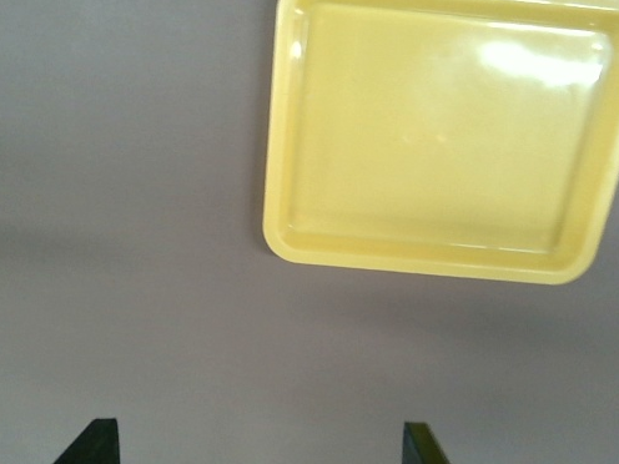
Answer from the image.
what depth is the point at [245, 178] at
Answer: 19 in.
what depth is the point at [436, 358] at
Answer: 21 in.
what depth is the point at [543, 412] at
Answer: 22 in.
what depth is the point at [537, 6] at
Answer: 17 in.
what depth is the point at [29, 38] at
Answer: 18 in.
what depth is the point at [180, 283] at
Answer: 20 in.
